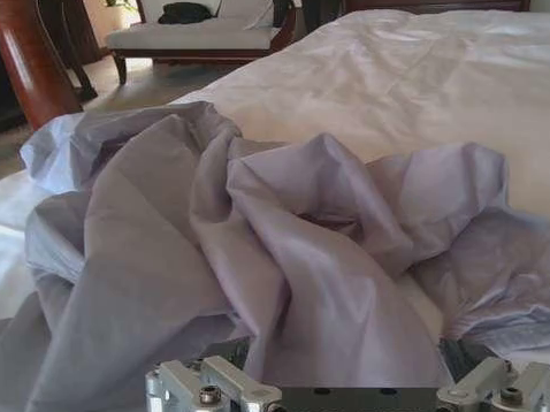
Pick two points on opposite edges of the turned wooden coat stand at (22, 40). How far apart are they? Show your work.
Actual size ≈ 8.2 cm
Endpoints: (0, 50), (45, 30)
Size in pixels = √((45 - 0)² + (50 - 30)²) = 49 px
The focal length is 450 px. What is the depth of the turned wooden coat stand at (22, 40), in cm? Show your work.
Distance = focal length × actual size / size in pixels = 450 × 8.2 / 49 = 75.3 cm
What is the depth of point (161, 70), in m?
4.049
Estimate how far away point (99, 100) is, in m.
3.392
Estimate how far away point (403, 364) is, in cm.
25.9
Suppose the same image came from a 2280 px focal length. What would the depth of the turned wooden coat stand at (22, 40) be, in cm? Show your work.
Distance = focal length × actual size / size in pixels = 2280 × 8.2 / 49 = 381.6 cm
